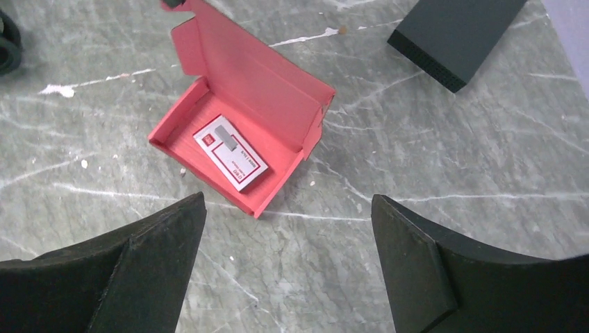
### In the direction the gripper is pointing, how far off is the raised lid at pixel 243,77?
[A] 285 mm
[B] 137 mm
[B] 137 mm

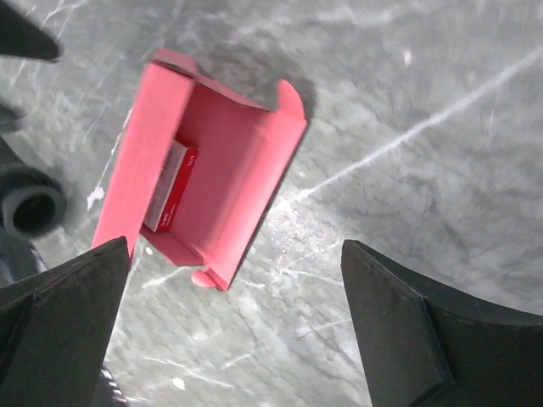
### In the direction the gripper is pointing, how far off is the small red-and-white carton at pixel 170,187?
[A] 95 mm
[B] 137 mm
[A] 95 mm

